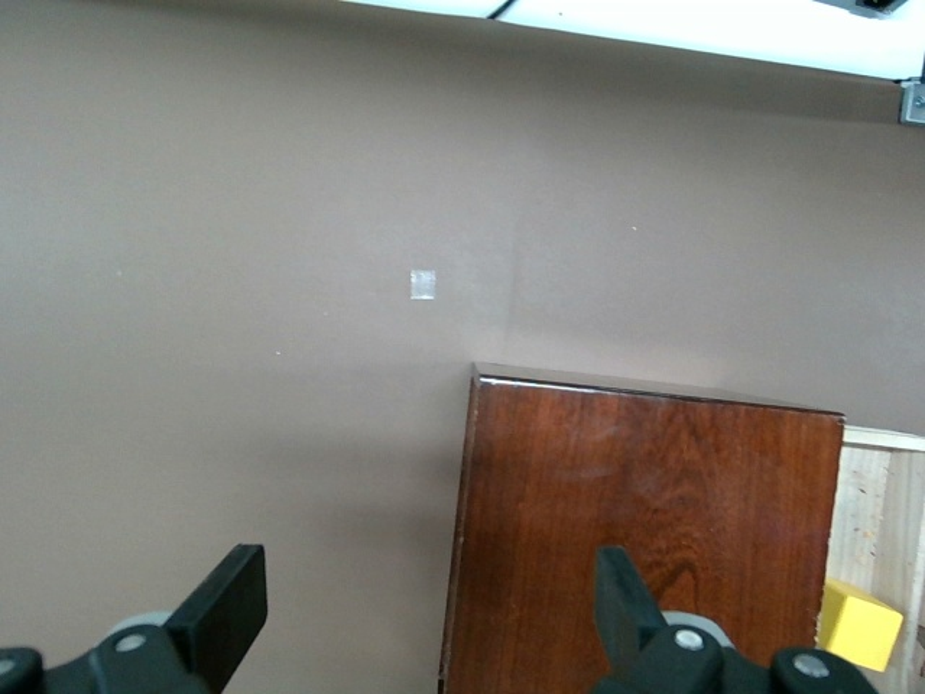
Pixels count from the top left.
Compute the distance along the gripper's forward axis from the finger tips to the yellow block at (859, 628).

About 25.2 centimetres, forward only.

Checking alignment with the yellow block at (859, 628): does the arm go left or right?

Right!

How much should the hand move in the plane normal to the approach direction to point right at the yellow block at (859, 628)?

Move the gripper 31.4 centimetres to the right and 17.3 centimetres down.

